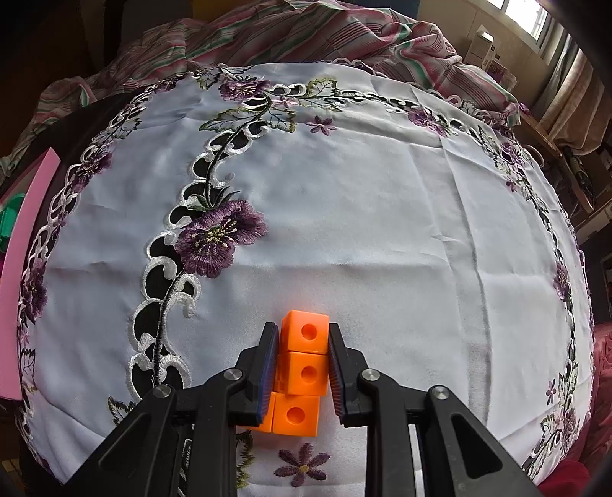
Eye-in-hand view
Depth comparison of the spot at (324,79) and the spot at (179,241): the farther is the spot at (324,79).
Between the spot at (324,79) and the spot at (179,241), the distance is 27.8 centimetres.
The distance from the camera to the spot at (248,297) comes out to 13.2 centimetres.
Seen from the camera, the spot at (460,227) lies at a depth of 16.7 centimetres.
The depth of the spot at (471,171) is 20.1 centimetres.
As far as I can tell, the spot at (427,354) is 12.5 centimetres from the camera.
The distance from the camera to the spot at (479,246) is 16.2 centimetres.
